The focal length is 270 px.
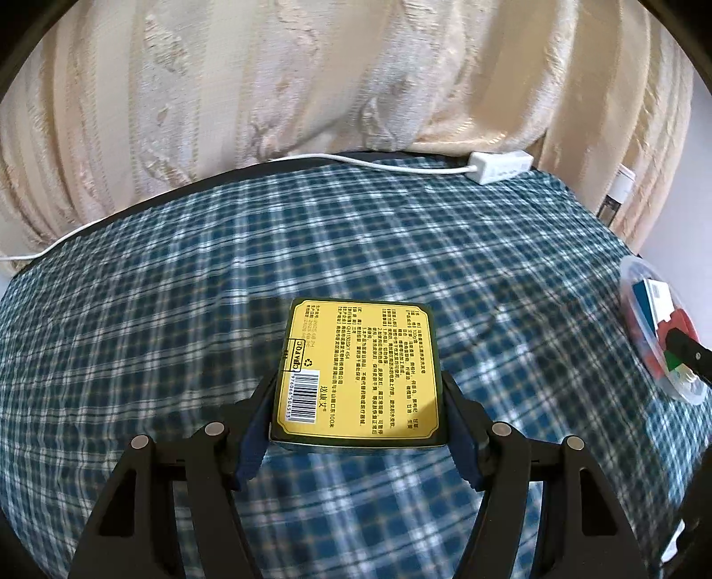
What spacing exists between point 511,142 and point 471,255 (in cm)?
23.7

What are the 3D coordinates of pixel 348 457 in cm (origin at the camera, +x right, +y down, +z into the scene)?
(-0.5, 8.4, 13.1)

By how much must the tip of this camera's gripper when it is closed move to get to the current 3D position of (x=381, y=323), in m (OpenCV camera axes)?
(0.010, -0.026, -0.014)

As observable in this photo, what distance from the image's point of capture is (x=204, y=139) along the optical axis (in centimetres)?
29.1

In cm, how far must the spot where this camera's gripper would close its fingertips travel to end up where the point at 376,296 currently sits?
8.6

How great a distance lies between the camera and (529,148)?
0.46m

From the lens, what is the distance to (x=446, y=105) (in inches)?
13.90

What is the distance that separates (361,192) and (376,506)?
1.010ft

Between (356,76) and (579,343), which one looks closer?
(579,343)

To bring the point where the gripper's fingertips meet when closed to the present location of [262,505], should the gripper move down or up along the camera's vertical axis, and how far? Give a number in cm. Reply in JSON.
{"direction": "down", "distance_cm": 7.2}

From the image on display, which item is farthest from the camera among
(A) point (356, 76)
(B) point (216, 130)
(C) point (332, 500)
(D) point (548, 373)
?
(B) point (216, 130)

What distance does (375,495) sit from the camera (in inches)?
4.62

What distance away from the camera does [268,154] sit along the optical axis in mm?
348

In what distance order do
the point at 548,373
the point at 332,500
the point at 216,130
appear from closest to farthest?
the point at 332,500
the point at 548,373
the point at 216,130

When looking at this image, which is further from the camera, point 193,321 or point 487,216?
point 487,216

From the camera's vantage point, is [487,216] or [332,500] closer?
[332,500]

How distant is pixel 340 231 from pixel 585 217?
44.2cm

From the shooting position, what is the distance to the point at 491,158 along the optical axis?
13.02 inches

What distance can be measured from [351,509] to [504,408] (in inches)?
4.39

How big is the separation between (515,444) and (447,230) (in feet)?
0.78

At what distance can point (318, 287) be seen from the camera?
209mm

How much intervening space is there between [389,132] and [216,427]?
394 mm

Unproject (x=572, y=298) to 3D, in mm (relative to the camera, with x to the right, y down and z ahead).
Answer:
(216, -4, 214)

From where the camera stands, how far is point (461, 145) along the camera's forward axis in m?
0.35

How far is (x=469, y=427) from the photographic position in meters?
0.07

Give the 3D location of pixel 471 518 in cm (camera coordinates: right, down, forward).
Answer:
(6.3, 11.9, 10.5)

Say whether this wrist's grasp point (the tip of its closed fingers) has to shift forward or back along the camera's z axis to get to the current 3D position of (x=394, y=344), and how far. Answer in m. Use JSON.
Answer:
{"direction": "back", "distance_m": 0.020}
